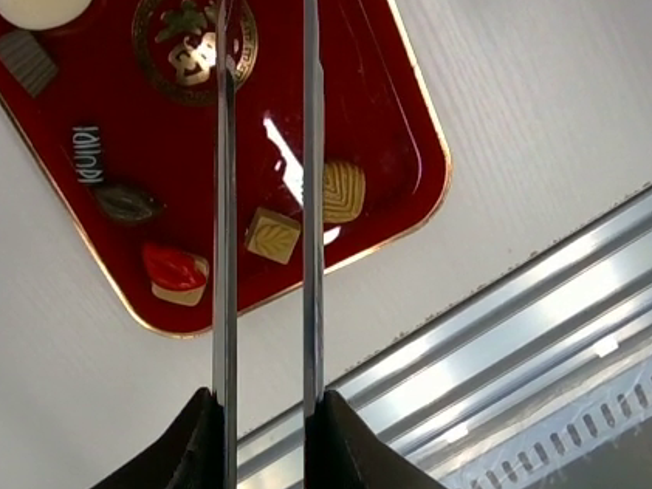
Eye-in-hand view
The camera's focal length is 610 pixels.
Do we move right or left to line up with the chocolate located at (x=127, y=205)?
Answer: Left.
Could you work out how far sideways the hand must move to line up with the red tray located at (x=113, y=85)? Answer in centimeters.
Answer: 7.1 cm to the left.
Is the round gold emblem located at (x=175, y=19) sitting left or right of the fingertips?
Answer: Left.
how far forward must the claw go to be level with the red tray located at (x=113, y=85)
Answer in centimeters.
Answer: 17.8 cm.
